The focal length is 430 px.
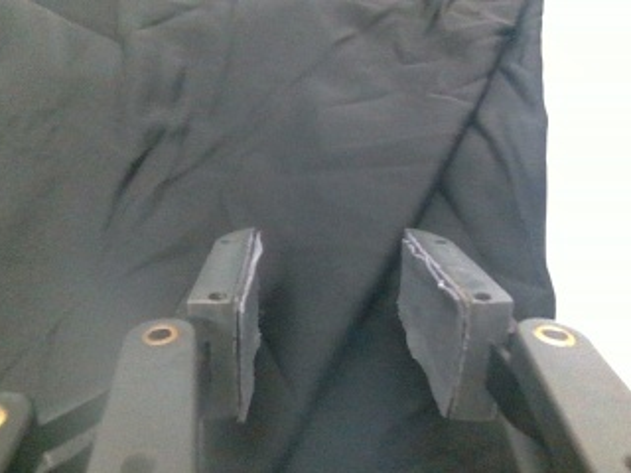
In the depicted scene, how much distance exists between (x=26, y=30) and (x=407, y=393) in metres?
0.21

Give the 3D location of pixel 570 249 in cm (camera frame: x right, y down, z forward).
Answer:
(7.7, 0.4, 13.3)

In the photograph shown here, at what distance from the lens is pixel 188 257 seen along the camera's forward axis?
145 mm

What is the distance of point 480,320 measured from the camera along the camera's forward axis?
2.88 inches

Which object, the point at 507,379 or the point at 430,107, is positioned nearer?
the point at 507,379

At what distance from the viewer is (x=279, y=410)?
11.1cm

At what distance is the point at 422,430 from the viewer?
0.11m

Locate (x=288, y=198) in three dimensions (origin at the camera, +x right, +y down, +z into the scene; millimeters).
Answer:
(-10, -14, 156)

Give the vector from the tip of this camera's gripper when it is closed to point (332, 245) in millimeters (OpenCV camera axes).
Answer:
(3, -4, 27)

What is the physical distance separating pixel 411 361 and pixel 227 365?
6.3cm

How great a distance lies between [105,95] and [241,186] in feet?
0.24

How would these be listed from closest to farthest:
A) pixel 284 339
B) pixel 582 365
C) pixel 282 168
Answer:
1. pixel 582 365
2. pixel 284 339
3. pixel 282 168

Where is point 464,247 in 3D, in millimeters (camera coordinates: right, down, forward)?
(47, 3, 140)

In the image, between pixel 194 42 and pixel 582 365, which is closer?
pixel 582 365

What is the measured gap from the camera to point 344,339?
0.395 ft

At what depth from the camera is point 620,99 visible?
0.581ft

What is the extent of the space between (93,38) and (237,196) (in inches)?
4.18

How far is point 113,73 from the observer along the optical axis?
179 millimetres

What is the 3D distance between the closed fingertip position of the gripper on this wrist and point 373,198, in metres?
0.04

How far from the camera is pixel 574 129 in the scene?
16.9cm

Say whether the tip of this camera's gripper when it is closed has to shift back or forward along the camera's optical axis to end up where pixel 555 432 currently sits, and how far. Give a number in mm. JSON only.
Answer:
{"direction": "back", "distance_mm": 57}

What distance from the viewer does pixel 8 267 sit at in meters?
0.15

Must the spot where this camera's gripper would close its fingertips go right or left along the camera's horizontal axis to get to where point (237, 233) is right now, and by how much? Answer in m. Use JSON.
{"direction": "left", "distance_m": 0.022}

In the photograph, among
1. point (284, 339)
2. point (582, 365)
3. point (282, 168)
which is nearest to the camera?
point (582, 365)

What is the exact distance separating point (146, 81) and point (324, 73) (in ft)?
0.25

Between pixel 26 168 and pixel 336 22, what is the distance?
0.14 m

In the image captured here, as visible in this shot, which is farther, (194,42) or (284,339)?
(194,42)
